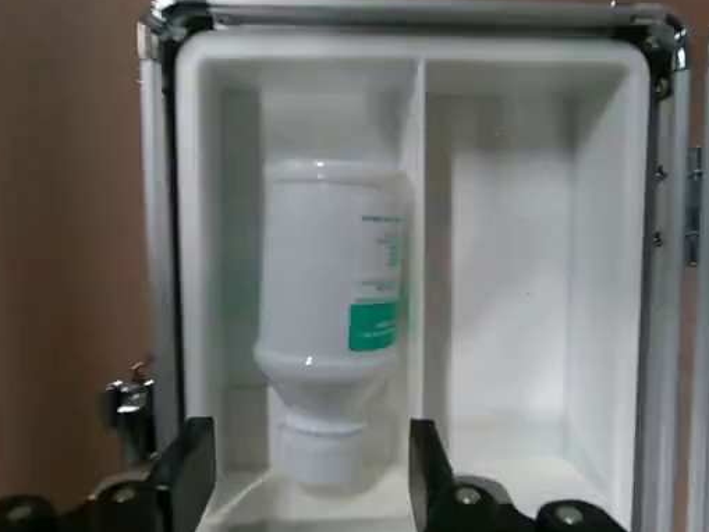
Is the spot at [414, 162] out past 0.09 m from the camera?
Yes
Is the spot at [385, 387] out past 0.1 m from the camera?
Yes
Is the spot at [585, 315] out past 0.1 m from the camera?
Yes
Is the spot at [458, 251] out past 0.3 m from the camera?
No
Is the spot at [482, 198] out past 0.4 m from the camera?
No
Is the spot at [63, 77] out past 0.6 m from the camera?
No
